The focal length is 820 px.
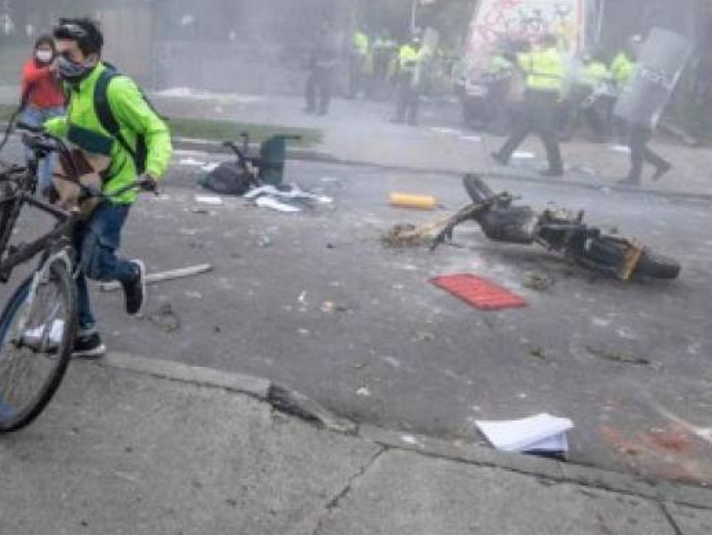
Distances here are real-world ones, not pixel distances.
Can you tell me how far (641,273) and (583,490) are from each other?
3345 mm

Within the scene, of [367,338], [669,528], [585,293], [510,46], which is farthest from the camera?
[510,46]

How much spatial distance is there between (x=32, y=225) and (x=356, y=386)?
3657mm

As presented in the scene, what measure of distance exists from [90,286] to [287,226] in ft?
8.20

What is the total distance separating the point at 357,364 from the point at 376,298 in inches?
45.7

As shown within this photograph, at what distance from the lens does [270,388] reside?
3.72 meters

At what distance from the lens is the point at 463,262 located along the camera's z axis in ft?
21.4

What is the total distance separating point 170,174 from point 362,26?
57.8 ft

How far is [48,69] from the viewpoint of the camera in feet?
20.7

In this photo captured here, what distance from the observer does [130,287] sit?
3976mm

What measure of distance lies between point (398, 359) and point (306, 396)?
2.65 feet

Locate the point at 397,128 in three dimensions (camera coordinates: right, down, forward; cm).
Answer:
(70, -245, 1451)

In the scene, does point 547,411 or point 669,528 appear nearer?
point 669,528

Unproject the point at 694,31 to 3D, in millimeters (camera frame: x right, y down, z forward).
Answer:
(9116, -6513, 23517)

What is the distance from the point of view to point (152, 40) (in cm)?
1934

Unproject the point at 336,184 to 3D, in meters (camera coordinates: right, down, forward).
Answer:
(-0.24, -0.97, 9.44)

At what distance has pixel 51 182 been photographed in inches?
173

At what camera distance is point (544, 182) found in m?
10.7

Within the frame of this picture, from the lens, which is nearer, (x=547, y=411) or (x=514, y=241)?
(x=547, y=411)

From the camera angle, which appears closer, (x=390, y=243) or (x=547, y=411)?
(x=547, y=411)

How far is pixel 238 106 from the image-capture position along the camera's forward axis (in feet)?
52.6

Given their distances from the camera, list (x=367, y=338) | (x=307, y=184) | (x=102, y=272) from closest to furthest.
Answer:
(x=102, y=272), (x=367, y=338), (x=307, y=184)

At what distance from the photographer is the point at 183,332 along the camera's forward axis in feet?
14.8
